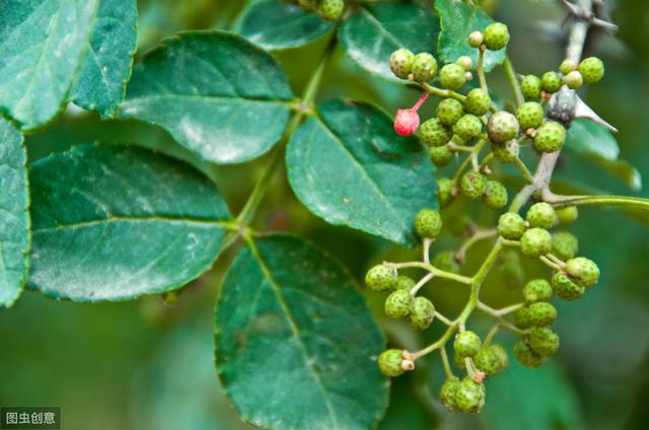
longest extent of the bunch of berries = 0.056 m.
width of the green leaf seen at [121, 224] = 0.023 m.
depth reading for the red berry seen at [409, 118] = 0.185 m.
